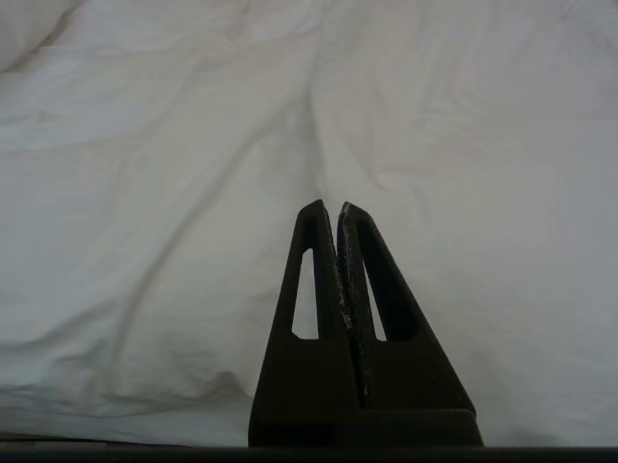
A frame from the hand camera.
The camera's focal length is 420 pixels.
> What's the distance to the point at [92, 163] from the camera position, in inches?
Roughly 15.4 in.
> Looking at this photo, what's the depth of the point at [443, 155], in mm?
324 mm, roughly.
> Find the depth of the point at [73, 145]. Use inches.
The depth is 16.5 in.
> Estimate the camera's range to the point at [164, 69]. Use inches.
I'd say 21.2 in.
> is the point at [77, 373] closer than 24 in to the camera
Yep.
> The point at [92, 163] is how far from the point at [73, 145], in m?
Straight line: 0.050 m.
